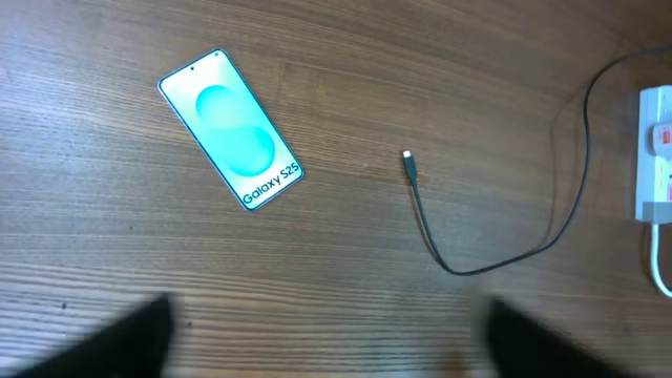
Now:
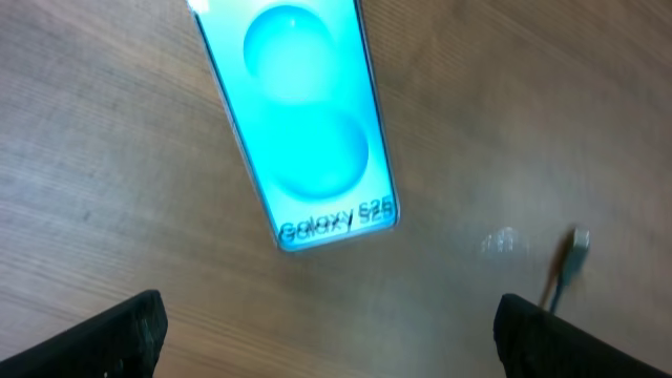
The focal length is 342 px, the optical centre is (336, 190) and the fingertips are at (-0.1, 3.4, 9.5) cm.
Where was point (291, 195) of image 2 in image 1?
[242, 176]
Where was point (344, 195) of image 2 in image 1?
[270, 169]
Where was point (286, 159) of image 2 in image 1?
[233, 158]
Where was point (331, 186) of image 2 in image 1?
[261, 166]
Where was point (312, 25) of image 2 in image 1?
[225, 91]
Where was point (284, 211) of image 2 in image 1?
[241, 187]
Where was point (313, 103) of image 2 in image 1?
[238, 126]
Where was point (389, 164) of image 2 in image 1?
[287, 145]
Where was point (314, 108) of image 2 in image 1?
[239, 128]
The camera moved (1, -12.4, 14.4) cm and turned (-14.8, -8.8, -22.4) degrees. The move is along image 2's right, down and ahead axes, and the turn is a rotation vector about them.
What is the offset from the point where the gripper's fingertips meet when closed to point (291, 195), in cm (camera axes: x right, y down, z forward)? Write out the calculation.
Match in image 1: (242, 176)
Lens distortion: small
With the camera's turn undone = (242, 176) rotated by (14.8, 8.8, 22.4) degrees = (322, 62)
Shift in y = 62 - 195 = -133 px
Pixels from centre = 62 - 190 = -128 px
Depth = (focal length * move down - pixels from centre * move ahead) / shift = (342 * (-12.4) - (-128) * 14.4) / (-133) = (-4240.8 - (-1843.2)) / (-133) = -2397.6 / (-133) = 18.0 cm
Right of the camera = (x - centre x) * depth / focal length = (291 - 336) * 18.0 / 342 = -2.4 cm
Down from the camera = (y - centre y) * depth / focal length = (195 - 190) * 18.0 / 342 = 0.3 cm
From the fingertips = (right, down, depth) - fingertips = (-2.4, 0.3, 18.0) - (-0.1, 3.4, 9.5) = (-2.3, -3.1, 8.5) cm
Would the fingertips close on that exact spot? no
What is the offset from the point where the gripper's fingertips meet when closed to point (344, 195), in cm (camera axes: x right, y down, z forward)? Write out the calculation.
Match in image 1: (270, 169)
Lens distortion: small
With the camera's turn undone = (270, 169) rotated by (14.8, 8.8, 22.4) degrees = (351, 65)
Shift in y = 65 - 195 = -130 px
Pixels from centre = 65 - 190 = -125 px
Depth = (focal length * move down - pixels from centre * move ahead) / shift = (342 * (-12.4) - (-125) * 14.4) / (-130) = (-4240.8 - (-1800)) / (-130) = -2440.8 / (-130) = 18.8 cm
Right of the camera = (x - centre x) * depth / focal length = (344 - 336) * 18.8 / 342 = 0.4 cm
Down from the camera = (y - centre y) * depth / focal length = (195 - 190) * 18.8 / 342 = 0.3 cm
From the fingertips = (right, down, depth) - fingertips = (0.4, 0.3, 18.8) - (-0.1, 3.4, 9.5) = (0.5, -3.1, 9.3) cm
Would the fingertips close on that exact spot? no
